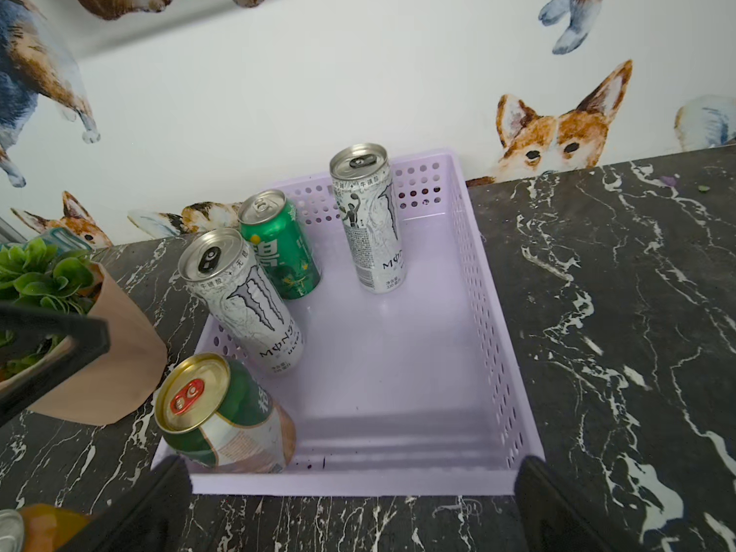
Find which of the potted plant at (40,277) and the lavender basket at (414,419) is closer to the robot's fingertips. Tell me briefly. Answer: The closer one is the lavender basket.
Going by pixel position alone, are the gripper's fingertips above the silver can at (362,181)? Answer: No.
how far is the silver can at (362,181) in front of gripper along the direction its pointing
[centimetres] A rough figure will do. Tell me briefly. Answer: Around 23 centimetres forward.
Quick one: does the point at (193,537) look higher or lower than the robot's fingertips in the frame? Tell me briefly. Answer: In the frame, the point at (193,537) appears lower than the robot's fingertips.
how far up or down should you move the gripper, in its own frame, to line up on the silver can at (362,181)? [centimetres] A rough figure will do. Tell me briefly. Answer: Move 3 centimetres up.
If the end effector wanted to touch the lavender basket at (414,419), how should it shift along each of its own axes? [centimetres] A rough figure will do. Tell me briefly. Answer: Go 5 centimetres right, 14 centimetres down and 15 centimetres forward.
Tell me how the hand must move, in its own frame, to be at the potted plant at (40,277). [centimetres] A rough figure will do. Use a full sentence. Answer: The gripper should go 28 centimetres left, 4 centimetres down and 20 centimetres forward.
